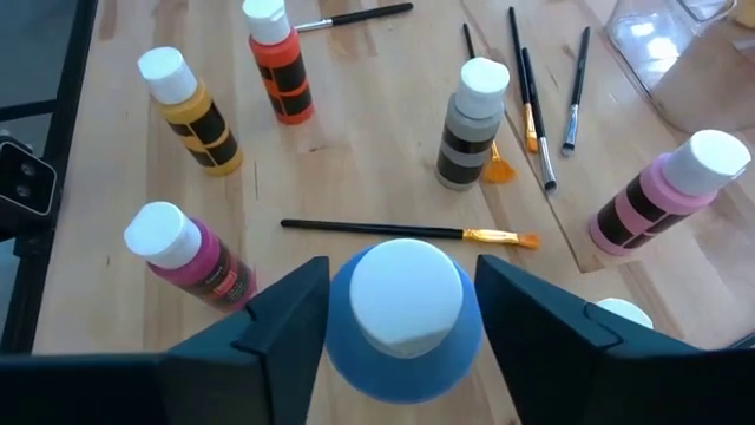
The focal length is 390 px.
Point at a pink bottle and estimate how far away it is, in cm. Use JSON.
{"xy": [675, 188], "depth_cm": 19.6}
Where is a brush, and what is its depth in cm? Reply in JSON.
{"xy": [493, 236], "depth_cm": 26.5}
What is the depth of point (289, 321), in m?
0.07
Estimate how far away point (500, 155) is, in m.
0.30
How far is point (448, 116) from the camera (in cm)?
23.4
